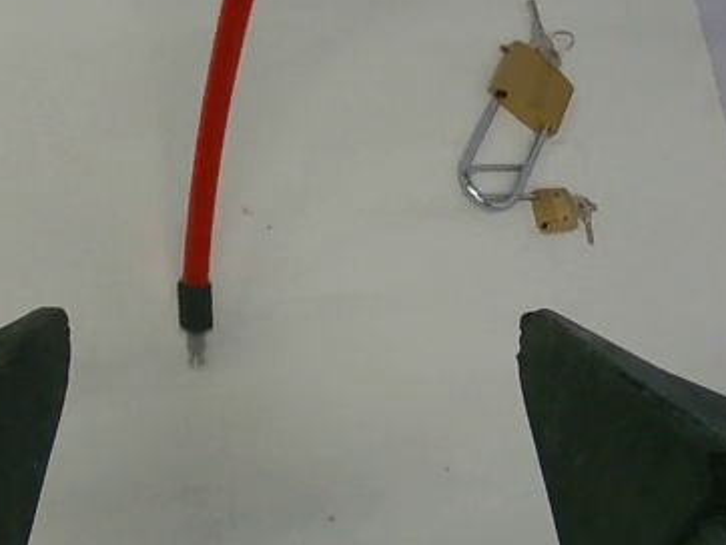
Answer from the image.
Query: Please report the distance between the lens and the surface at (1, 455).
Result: Relative to the camera, the surface at (1, 455) sits at a depth of 114 mm.
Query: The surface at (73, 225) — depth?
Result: The surface at (73, 225) has a depth from the camera of 395 mm.
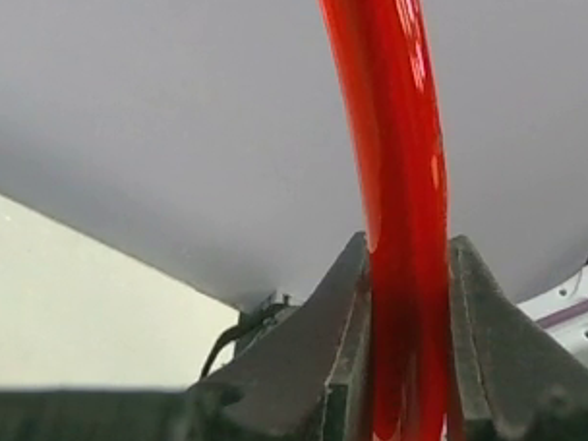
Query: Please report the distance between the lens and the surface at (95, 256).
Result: Relative to the camera, the surface at (95, 256) sits at a depth of 822 mm.
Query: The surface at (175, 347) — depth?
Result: The surface at (175, 347) has a depth from the camera of 805 mm.
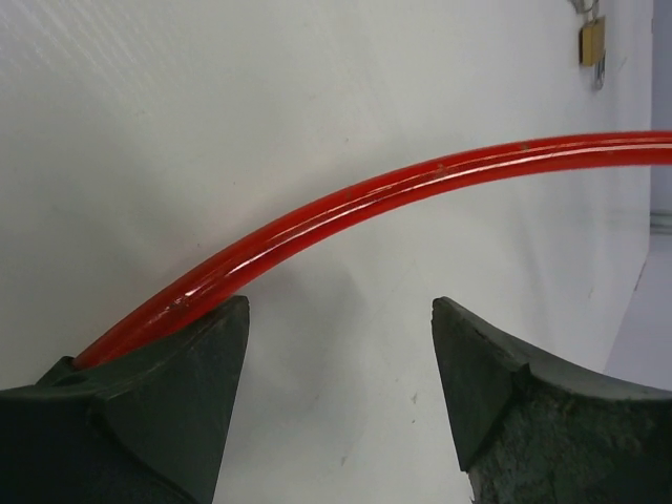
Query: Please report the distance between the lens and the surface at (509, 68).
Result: Relative to the camera, the surface at (509, 68) sits at a depth of 269 mm.
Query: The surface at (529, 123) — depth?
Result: The surface at (529, 123) has a depth from the camera of 302 mm.
